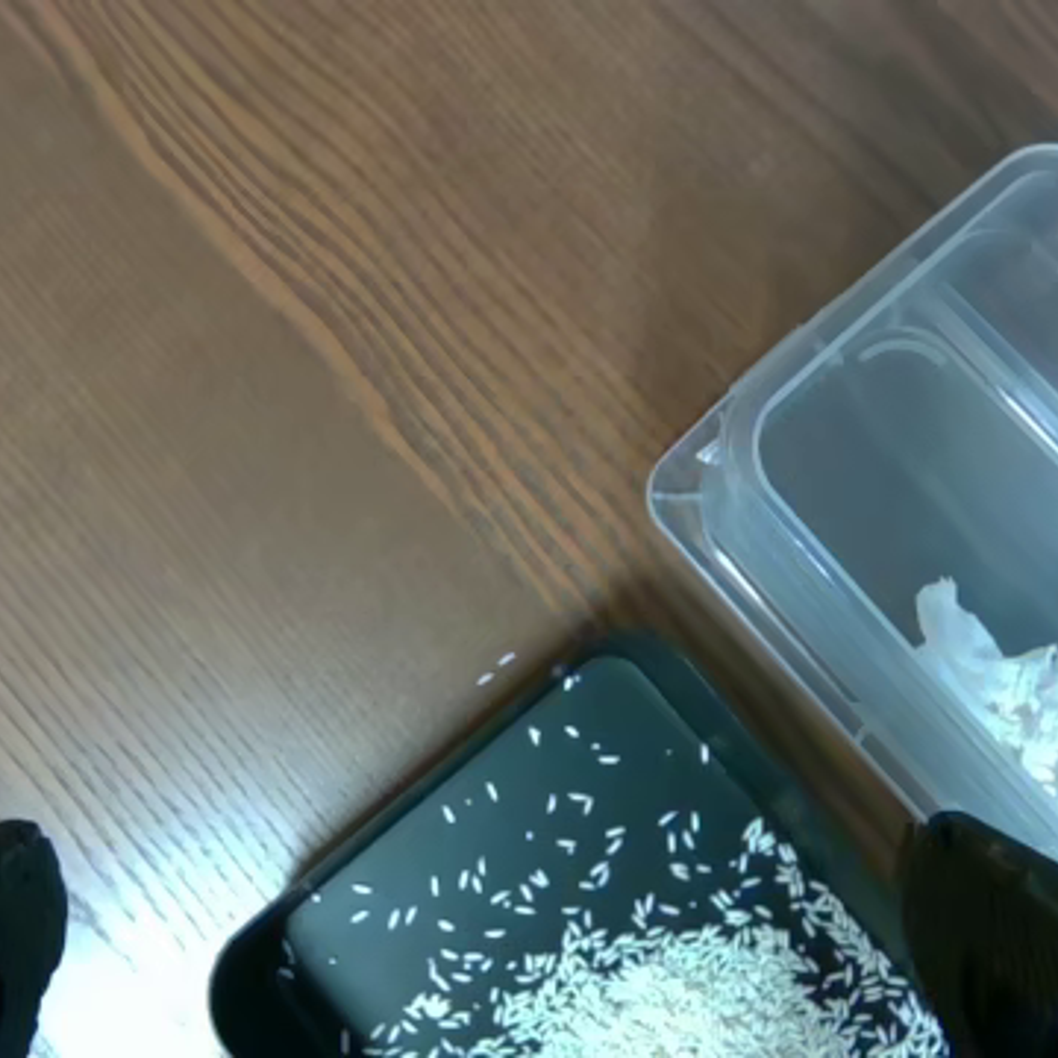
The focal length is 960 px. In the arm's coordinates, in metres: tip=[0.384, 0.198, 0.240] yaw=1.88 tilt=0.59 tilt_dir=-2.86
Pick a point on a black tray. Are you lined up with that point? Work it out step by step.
Black tray: pixel (621, 747)
Where the gripper would land: (454, 713)
Offset right in the picture ≈ 0.059 m
Offset up in the picture ≈ -0.010 m
Picture right, in the arm's axes = (cos(yaw), sin(yaw)) = (cos(1.88), sin(1.88)) = (-0.304, 0.953)
Picture up, in the arm's axes = (-sin(yaw), cos(yaw)) = (-0.953, -0.304)
Move = offset right · picture right + offset up · picture up = 0.059 · (-0.304, 0.953) + (-0.010) · (-0.953, -0.304) = (-0.008, 0.059) m
New position = tip + move = (0.384, 0.198) + (-0.008, 0.059) = (0.376, 0.257) m
Distance to move = √((-0.008)² + 0.059²) = 0.060 m
Lined up (within 0.02 m)? 0.060 ≥ 0.02, so no
